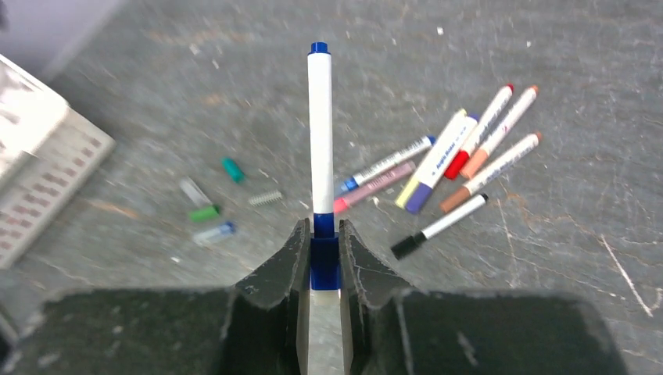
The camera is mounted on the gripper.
Operator: Let me know the depth of pixel (499, 106).
Robot: Roughly 34.6 cm.
Operator: What's the depth to pixel (542, 112)?
Robot: Roughly 34.4 cm.
Operator: Depth to pixel (173, 166), please.
Robot: Roughly 40.3 cm.
Operator: Estimate the distance between the camera and pixel (299, 133).
Robot: Roughly 38.7 cm.
Operator: I need to know if pixel (349, 219) is closer than 66 cm to the camera. Return a boolean.
Robot: True
